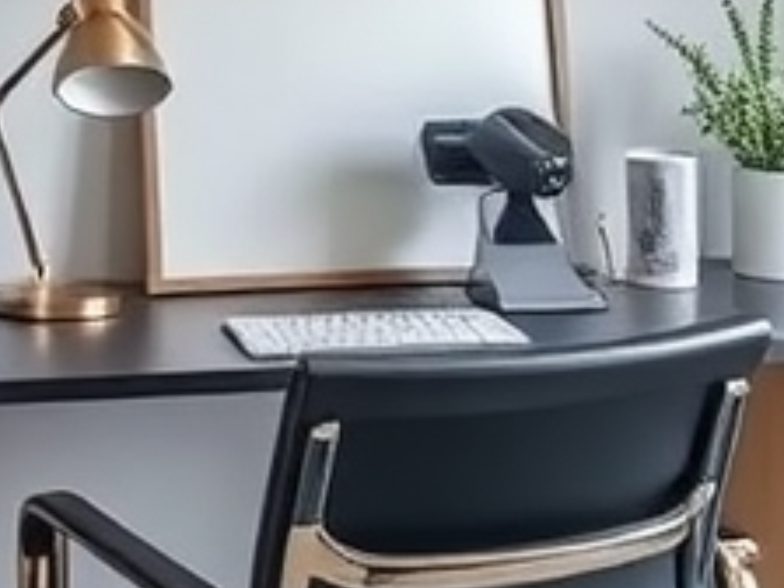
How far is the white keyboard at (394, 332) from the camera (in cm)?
278.3
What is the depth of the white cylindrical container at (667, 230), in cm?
310.5
